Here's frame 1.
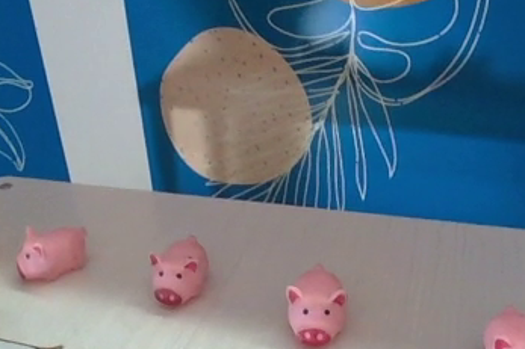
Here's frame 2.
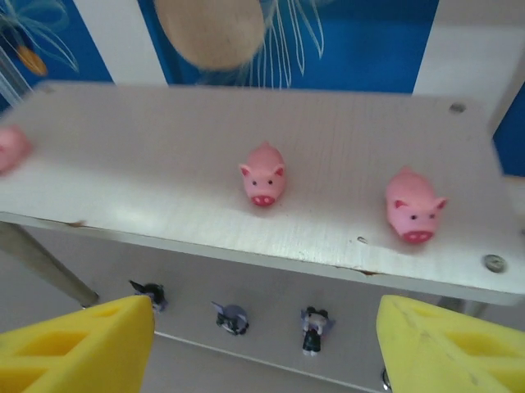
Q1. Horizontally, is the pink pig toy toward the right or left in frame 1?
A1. Left

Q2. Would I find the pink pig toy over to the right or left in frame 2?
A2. Left

